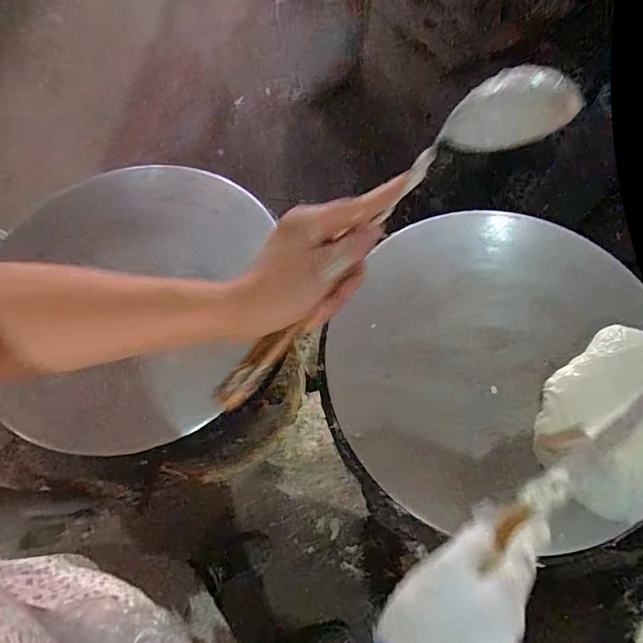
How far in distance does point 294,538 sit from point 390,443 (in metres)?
0.916

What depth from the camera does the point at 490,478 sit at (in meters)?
0.449

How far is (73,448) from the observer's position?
1.600 feet

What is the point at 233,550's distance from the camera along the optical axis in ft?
4.055

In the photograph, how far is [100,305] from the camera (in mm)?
318

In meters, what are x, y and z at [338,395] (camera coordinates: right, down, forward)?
(0.018, 0.079, 0.493)

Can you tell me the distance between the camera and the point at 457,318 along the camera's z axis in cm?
52.1

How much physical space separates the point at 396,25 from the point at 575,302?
1801 mm

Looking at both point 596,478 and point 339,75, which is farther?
point 339,75

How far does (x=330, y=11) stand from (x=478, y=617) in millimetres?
2092

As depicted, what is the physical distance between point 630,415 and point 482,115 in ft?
1.072

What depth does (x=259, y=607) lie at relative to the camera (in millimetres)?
1182

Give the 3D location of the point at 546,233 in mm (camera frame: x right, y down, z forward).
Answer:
(279, -109, 571)

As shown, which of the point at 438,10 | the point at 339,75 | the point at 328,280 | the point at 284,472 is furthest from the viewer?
the point at 339,75

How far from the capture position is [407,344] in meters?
0.511

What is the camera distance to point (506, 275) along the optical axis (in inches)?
21.40

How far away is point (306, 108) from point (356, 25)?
0.440 meters

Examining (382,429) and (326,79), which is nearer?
(382,429)

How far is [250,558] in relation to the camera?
4.046 feet

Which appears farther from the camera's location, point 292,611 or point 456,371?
point 292,611

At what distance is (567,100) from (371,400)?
317mm

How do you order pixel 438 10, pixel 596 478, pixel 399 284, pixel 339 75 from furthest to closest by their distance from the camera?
pixel 339 75, pixel 438 10, pixel 399 284, pixel 596 478

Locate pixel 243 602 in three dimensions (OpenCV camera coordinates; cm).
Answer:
(-20.1, 72.2, 118.6)
